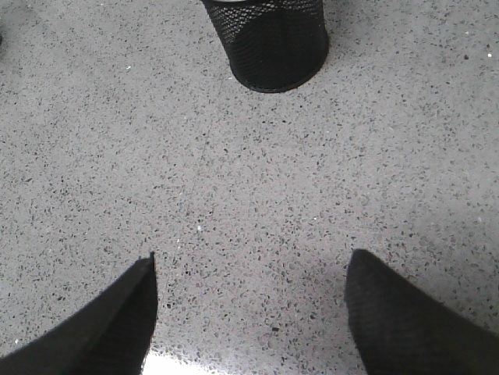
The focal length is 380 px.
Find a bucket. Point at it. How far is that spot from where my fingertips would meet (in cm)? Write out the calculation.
Where the fingertips would meet: pixel (254, 283), depth ≈ 11.7 cm
Bucket: pixel (269, 43), depth ≈ 26.0 cm
Forward = object depth - fingertip depth = 26.0 - 11.7 = 14.3 cm
Right of the fingertips ≈ 1.1 cm
Down from the fingertips ≈ -12.4 cm
Straight-line distance = √(forward² + right² + down²) = √(14.3² + 1.1² + (-12.4)²) = 19.0 cm
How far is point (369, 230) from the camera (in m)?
0.245
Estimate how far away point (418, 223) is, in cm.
23.9
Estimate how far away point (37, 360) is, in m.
0.067
